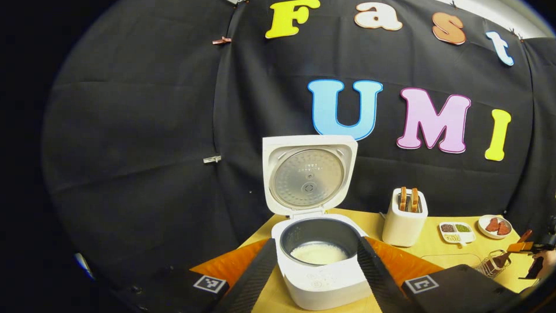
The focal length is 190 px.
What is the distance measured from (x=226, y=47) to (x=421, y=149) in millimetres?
1197

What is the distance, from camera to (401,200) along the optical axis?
49.0 centimetres

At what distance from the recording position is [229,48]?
899mm

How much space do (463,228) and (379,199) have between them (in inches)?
17.54

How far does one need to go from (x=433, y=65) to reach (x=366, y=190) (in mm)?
738

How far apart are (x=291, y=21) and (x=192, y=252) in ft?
4.913

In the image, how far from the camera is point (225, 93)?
954 millimetres

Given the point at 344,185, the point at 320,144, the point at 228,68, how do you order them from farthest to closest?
1. the point at 228,68
2. the point at 344,185
3. the point at 320,144

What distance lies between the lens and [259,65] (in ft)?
2.836

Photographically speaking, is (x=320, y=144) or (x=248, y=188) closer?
(x=320, y=144)

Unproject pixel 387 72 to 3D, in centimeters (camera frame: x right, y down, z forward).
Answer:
(44.7, -41.4, 61.9)

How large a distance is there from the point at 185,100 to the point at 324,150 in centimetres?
73.5

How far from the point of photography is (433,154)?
59.0 centimetres

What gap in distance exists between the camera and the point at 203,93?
0.881 meters

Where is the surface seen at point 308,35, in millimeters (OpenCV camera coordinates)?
(112, -675, 728)

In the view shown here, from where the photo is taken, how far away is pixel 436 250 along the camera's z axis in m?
0.377

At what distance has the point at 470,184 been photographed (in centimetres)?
50.9

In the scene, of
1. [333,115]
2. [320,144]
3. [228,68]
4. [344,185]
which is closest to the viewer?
[320,144]

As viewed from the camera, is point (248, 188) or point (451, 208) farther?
point (248, 188)

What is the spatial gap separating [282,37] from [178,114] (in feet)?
2.201

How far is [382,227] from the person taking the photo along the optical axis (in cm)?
61.6

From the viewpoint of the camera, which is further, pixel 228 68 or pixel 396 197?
pixel 228 68

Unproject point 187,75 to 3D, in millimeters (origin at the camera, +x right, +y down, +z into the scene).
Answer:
(-469, -443, 769)
